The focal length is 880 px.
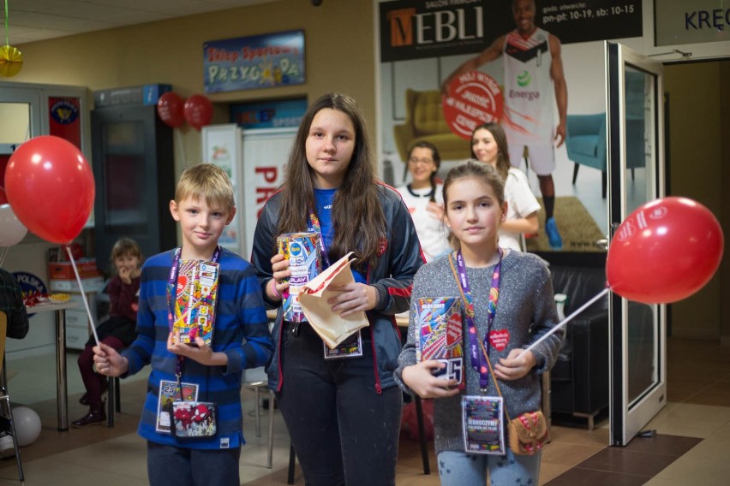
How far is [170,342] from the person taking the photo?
6.75 feet

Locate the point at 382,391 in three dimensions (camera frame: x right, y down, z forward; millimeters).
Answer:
(42, 358, 2115)

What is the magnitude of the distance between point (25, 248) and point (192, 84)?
204cm

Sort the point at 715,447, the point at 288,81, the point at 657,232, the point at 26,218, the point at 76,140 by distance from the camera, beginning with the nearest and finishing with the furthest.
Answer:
the point at 657,232, the point at 26,218, the point at 715,447, the point at 288,81, the point at 76,140

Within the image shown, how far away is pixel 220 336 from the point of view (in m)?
2.20

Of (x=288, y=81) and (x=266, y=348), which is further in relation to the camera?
(x=288, y=81)

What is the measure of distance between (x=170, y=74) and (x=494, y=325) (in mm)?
6585

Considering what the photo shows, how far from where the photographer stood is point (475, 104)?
20.7ft

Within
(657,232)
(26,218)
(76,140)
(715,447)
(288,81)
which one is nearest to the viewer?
(657,232)

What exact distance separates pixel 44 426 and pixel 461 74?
3.66 meters

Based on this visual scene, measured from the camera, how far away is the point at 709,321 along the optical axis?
7.84 m

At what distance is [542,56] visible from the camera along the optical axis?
5.99m

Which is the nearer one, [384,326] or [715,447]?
[384,326]

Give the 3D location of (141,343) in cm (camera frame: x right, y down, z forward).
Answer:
(-58, 26, 229)

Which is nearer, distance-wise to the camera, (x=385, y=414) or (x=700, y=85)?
(x=385, y=414)

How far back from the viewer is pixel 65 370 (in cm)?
507

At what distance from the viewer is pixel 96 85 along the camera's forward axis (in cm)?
863

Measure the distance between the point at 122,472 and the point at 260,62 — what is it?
13.3 feet

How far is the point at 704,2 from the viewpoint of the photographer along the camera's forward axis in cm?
532

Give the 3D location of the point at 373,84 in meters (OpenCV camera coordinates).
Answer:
(0.06, -1.23, 6.78)

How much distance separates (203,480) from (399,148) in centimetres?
473

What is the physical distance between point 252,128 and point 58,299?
3.03 m

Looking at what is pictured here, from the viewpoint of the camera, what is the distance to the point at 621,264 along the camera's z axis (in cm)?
198
